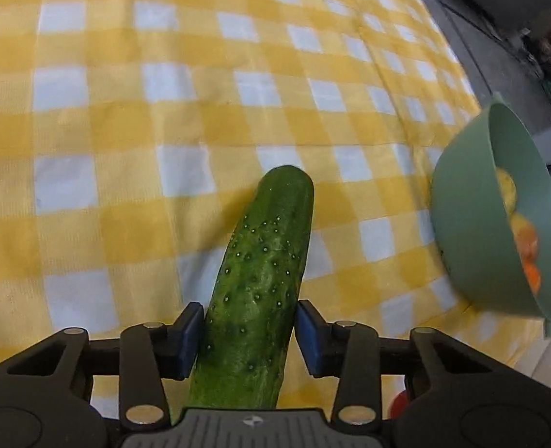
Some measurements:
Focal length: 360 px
**Give the depth of the green cucumber at pixel (265, 268) relative to the camera.
1: 137 mm 2: 67 mm**
1

**If you measured from the camera, would the surface at (264, 70) or the yellow checked tablecloth at pixel (57, 94) be closer?
1: the yellow checked tablecloth at pixel (57, 94) 2: the surface at (264, 70)**
1

**What depth does the camera see the surface at (135, 433) at?
1: 54 mm 2: 102 mm 3: 29 mm**
1

